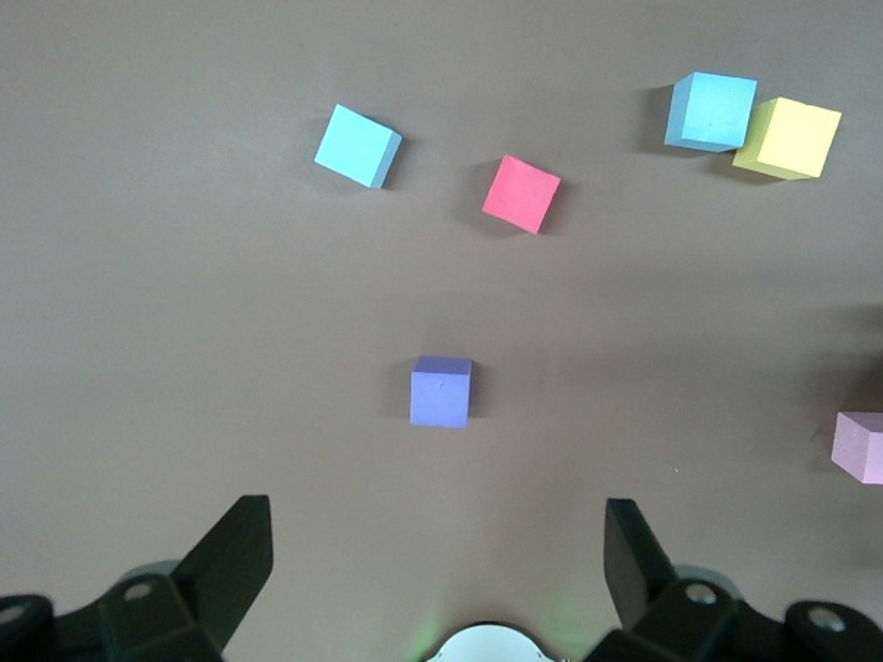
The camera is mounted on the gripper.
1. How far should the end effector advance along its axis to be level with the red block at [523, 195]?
The red block at [523, 195] is 0.40 meters ahead.
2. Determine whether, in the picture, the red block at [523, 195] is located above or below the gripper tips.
The red block at [523, 195] appears above the gripper tips in the picture.
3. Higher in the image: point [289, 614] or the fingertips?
The fingertips are higher in the image.
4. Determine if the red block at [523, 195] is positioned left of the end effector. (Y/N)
N
